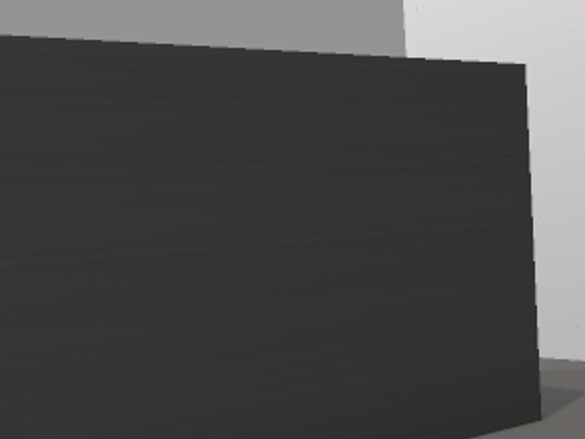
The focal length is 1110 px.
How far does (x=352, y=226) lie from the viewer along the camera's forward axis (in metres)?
0.458

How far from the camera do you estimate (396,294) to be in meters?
0.473

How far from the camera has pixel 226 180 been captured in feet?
1.368

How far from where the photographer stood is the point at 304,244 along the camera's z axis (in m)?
0.441

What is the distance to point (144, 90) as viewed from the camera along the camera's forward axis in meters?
0.395

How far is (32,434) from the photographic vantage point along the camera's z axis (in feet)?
1.185

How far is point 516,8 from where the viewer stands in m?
0.863

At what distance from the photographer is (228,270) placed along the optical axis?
1.365 feet
